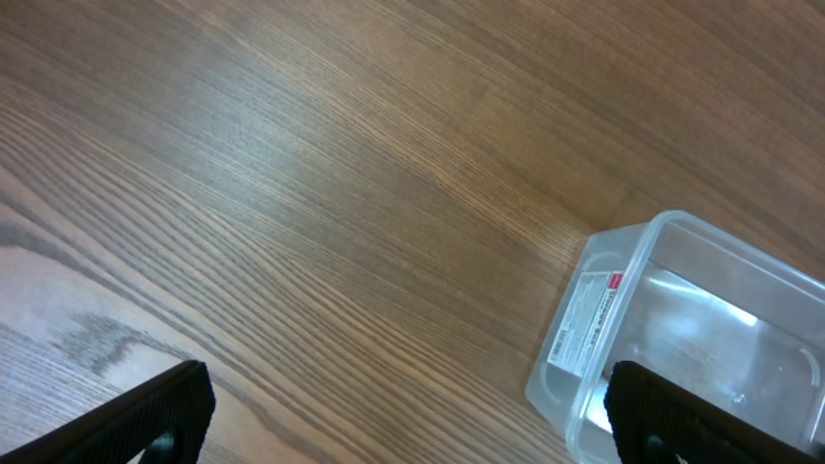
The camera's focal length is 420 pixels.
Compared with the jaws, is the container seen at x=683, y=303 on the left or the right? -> From what I can see, right.
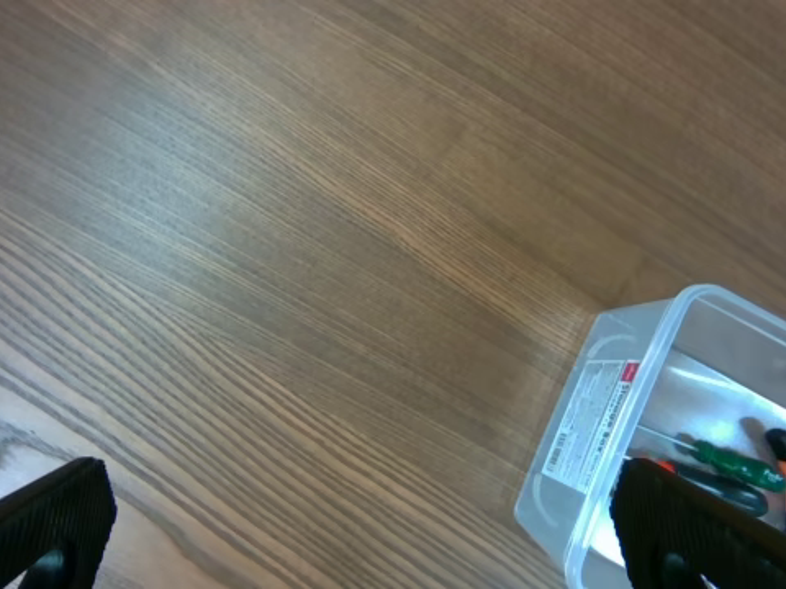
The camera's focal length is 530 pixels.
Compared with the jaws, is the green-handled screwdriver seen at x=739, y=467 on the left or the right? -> From what I can see, right.
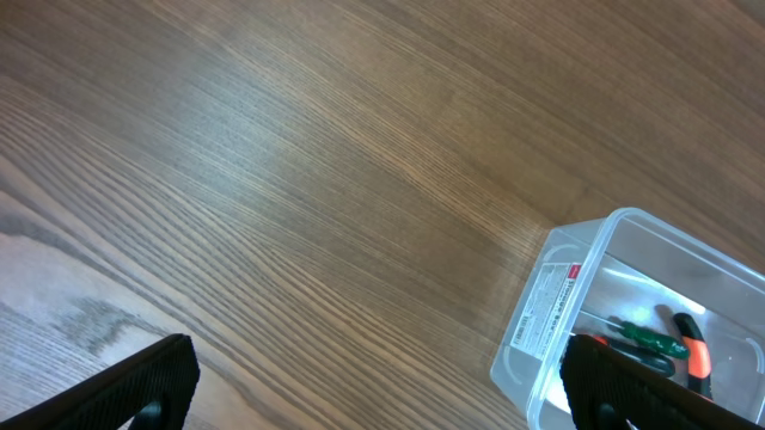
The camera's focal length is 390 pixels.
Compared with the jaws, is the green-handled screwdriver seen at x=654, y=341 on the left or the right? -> From what I can see, right.
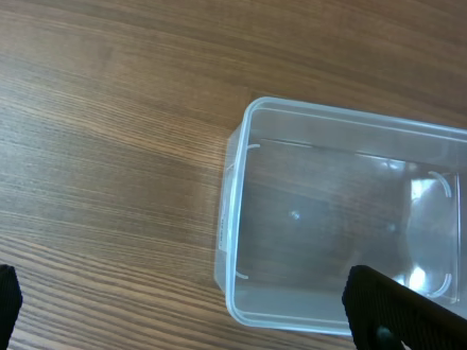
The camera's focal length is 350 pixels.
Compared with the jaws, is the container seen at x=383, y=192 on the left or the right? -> From what I can see, right.
